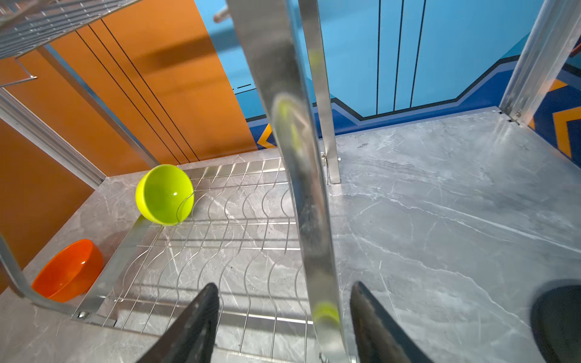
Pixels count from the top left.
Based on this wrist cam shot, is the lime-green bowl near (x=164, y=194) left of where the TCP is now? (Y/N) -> Y
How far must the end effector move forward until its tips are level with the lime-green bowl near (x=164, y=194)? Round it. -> 12 in
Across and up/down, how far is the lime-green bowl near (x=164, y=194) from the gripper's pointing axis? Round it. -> left by 10 in, then down by 5 in
